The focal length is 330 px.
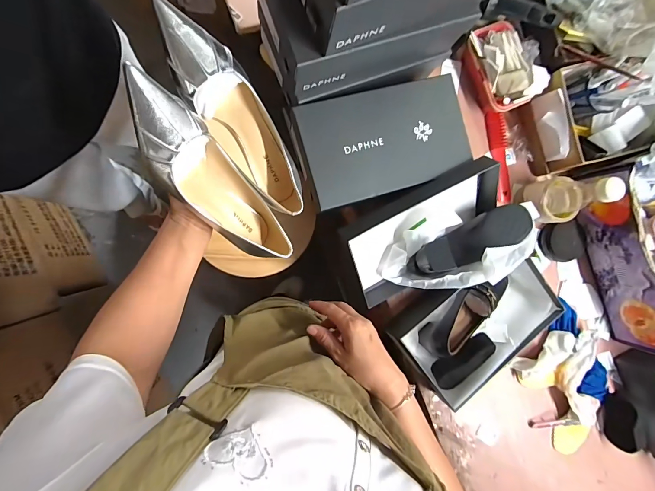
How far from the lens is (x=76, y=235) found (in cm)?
112.1

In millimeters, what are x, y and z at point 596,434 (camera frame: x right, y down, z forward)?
(616, 432, 748)

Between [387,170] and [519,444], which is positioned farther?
[519,444]

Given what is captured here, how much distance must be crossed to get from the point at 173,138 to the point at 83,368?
222 mm

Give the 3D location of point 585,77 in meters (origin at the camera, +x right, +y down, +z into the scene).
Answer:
(0.507, -0.332, 0.644)

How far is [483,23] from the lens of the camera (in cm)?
64.0

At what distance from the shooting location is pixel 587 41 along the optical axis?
0.616 m

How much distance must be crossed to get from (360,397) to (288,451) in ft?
0.510

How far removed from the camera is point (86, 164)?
63.2 cm

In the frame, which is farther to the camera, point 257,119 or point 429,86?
point 429,86

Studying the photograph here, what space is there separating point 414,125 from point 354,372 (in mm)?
427

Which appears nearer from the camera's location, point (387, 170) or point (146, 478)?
point (146, 478)

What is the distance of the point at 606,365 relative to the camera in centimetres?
75.9

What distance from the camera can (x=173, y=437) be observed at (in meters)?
0.199

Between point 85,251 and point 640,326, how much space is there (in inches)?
61.31

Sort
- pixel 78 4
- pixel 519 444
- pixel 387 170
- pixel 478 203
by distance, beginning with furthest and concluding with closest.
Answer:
pixel 519 444 > pixel 478 203 > pixel 387 170 > pixel 78 4

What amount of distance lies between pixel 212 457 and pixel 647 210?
80.2 cm

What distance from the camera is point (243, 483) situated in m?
0.196

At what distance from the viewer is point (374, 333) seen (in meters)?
0.418

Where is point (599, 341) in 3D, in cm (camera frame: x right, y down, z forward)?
(59.9, 21.2, 72.1)

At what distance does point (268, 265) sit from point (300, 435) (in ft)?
1.619

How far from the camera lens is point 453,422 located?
69.3 centimetres

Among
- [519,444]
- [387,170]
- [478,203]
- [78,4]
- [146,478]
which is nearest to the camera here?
[146,478]
